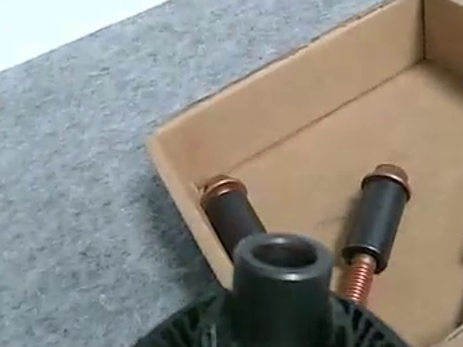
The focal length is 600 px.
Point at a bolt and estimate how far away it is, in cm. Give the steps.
Position in the image: (386, 188)
Edges: (351, 225), (394, 240)
Span in pixels = √((394 - 351)² + (240 - 225)²) = 46 px
Physical span ≈ 1.7 cm
Distance from the camera = focal length × physical span / span in pixels = 600 × 1.7 / 46 = 22.2 cm
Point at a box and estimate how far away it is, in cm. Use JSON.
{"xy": [432, 86], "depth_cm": 28.4}
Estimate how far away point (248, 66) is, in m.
0.339
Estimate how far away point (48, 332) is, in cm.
24.5
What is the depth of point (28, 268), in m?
0.274
